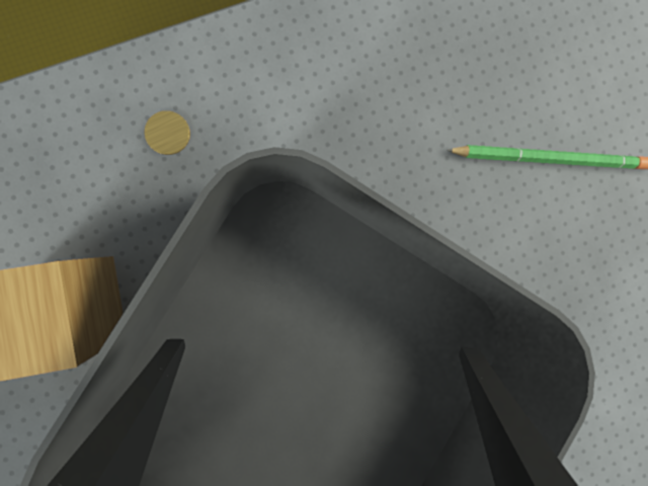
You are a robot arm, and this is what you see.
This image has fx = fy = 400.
Question: Farther one, pixel <110, 36> or the pencil seen at <551, 157>? Answer in a sentence.
Answer: Ranking pixel <110, 36> and the pencil seen at <551, 157> by depth, the farther comes out as pixel <110, 36>.

Question: What's the camera's distance to the bin seen at <324, 342>? Answer in a sentence.
Answer: The distance from the camera to the bin seen at <324, 342> comes out to 23.7 cm.

Question: Camera-to-coin seen at <167, 133> range? Answer in a sentence.
Answer: In camera coordinates, the coin seen at <167, 133> has a depth of 22.7 cm.

